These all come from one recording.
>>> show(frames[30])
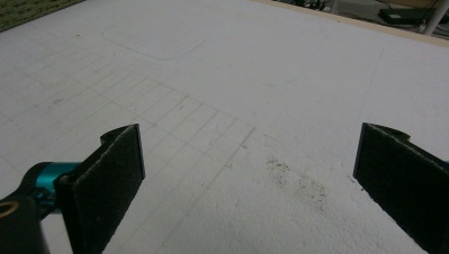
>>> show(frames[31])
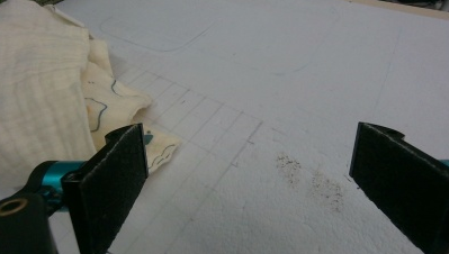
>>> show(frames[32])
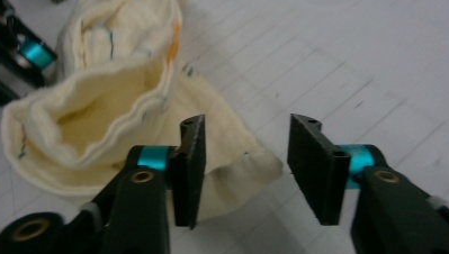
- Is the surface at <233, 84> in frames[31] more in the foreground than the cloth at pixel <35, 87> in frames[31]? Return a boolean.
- false
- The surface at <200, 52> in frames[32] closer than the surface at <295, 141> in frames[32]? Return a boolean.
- false
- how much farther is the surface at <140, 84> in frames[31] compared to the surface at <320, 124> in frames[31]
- 43 mm, approximately.
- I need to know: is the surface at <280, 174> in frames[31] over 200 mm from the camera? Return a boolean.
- false
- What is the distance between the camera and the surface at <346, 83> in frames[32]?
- The camera is 139 mm from the surface at <346, 83> in frames[32].
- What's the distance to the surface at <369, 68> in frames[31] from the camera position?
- Maybe 244 mm.
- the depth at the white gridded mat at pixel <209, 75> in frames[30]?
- 274 mm or so.
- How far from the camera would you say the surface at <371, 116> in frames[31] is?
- About 202 mm.
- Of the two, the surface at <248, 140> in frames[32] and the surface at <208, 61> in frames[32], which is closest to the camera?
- Looks like the surface at <248, 140> in frames[32].
